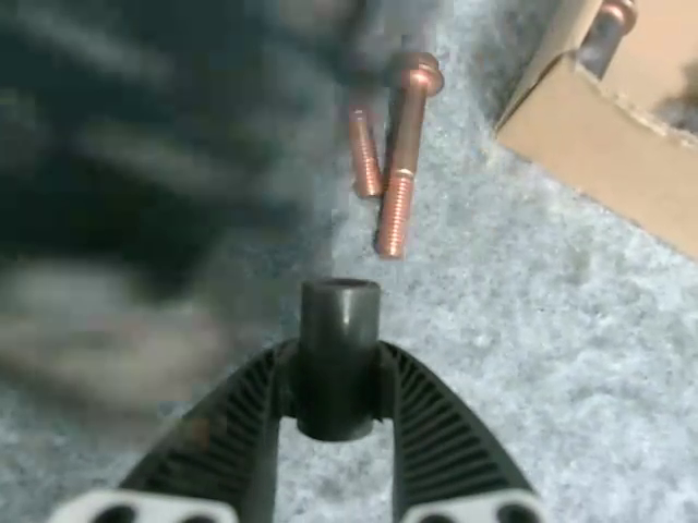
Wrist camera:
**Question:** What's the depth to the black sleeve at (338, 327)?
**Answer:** Depth: 10.7 cm.

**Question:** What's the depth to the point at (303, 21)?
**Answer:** Depth: 18.2 cm.

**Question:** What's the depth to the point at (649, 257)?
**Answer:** Depth: 18.2 cm.

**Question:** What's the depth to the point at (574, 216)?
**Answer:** Depth: 18.1 cm.

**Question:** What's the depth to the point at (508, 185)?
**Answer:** Depth: 17.9 cm.

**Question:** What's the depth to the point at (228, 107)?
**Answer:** Depth: 16.8 cm.

